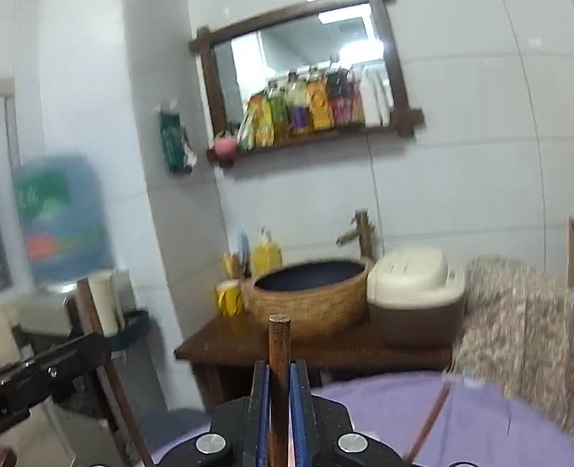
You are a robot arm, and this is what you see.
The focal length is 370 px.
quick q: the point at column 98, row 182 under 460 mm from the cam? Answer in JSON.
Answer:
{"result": false}
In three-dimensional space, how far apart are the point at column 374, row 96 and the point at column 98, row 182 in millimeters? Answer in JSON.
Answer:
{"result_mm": 923}
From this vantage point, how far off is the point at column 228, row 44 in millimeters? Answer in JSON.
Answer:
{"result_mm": 1296}
